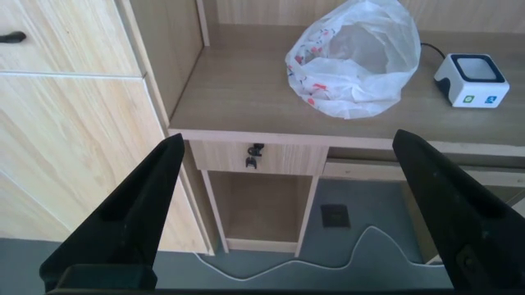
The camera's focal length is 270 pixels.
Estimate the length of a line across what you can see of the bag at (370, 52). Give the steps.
Actual size ≈ 28.3 cm
Edges: (302, 98), (414, 23)
Apparent size = sqrt((414 - 302)^2 + (98 - 23)^2) = 135 px
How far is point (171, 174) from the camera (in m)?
0.116
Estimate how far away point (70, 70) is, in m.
0.424
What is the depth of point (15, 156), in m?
0.596
